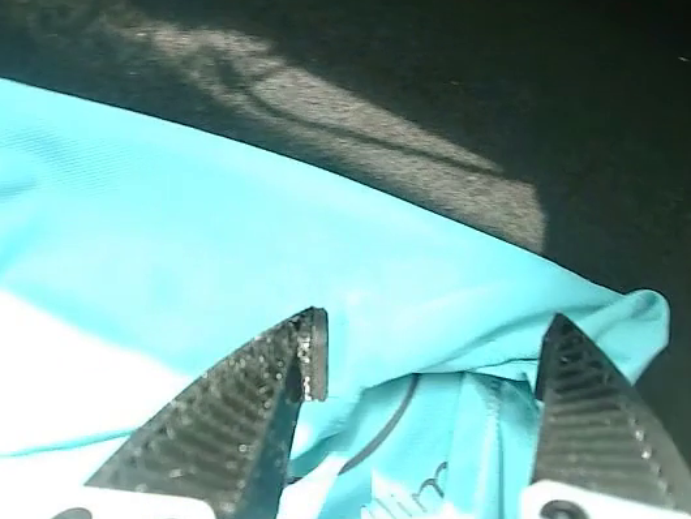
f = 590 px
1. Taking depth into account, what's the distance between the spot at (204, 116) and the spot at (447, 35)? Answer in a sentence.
Taking depth into account, the spot at (204, 116) and the spot at (447, 35) are 0.103 m apart.
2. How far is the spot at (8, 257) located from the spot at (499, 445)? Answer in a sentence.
As the crow flies, the spot at (8, 257) to the spot at (499, 445) is 0.188 m.
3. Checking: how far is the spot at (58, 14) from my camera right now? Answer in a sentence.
Looking through the camera, the spot at (58, 14) is about 0.236 m away.
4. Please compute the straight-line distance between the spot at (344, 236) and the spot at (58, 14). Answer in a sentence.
Going straight from the spot at (344, 236) to the spot at (58, 14) covers 0.148 m.
